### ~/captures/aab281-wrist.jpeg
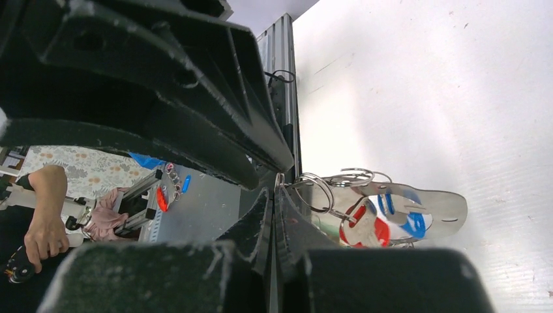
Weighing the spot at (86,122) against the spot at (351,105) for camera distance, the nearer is the spot at (86,122).
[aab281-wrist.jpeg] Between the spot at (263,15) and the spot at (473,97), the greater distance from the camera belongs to the spot at (263,15).
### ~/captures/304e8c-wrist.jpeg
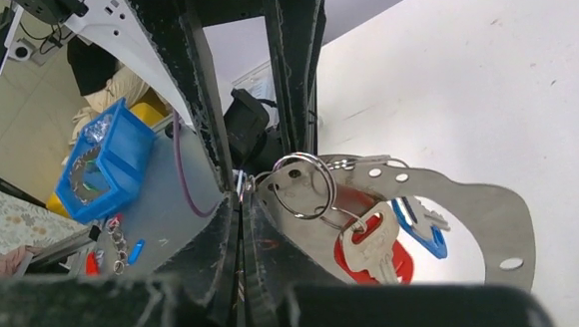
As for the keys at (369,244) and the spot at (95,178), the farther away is the spot at (95,178).
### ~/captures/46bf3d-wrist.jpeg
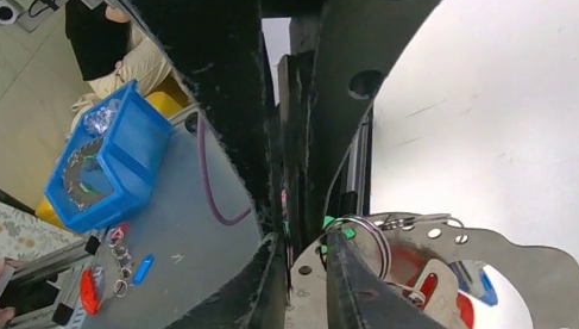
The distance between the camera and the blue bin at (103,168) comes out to 82 cm.
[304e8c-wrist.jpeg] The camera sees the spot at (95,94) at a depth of 279 cm.
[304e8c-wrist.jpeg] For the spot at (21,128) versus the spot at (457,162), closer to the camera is the spot at (457,162).
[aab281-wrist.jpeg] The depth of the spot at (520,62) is 29 cm.
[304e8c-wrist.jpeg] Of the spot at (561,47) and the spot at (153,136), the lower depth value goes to the spot at (561,47).
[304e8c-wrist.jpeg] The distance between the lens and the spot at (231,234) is 10 cm.
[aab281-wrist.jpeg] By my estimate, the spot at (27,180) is 86 cm from the camera.
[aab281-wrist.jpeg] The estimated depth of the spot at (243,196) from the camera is 54 cm.
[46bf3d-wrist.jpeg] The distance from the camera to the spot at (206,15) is 8 cm.
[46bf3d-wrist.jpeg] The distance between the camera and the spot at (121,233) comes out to 85 cm.
